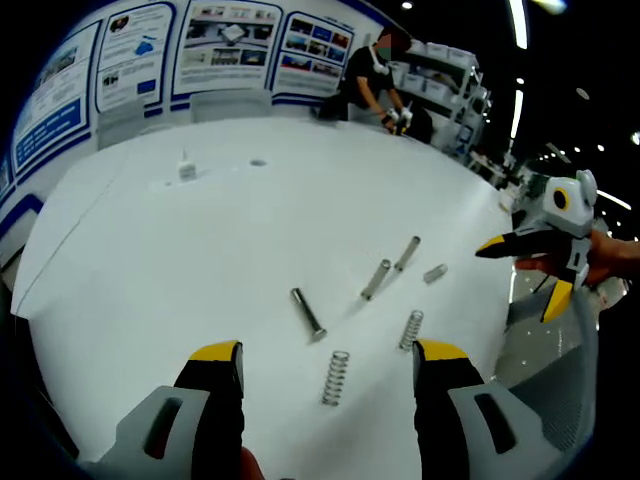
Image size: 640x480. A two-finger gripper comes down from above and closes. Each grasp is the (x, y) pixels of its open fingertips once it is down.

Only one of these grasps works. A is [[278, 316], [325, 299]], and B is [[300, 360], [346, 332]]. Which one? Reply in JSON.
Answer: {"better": "A", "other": "misses"}

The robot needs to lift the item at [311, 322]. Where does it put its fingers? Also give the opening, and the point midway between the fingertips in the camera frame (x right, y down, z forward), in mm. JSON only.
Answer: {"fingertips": [[292, 319], [318, 308]], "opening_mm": 31, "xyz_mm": [-19, 71, 209]}

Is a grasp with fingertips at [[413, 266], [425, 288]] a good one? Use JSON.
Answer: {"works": false, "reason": "misses"}

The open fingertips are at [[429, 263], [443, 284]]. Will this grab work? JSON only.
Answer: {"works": true}

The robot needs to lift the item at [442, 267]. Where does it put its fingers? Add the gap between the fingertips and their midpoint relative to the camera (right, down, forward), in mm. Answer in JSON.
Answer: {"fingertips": [[427, 266], [441, 283]], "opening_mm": 36, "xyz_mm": [172, 46, 297]}

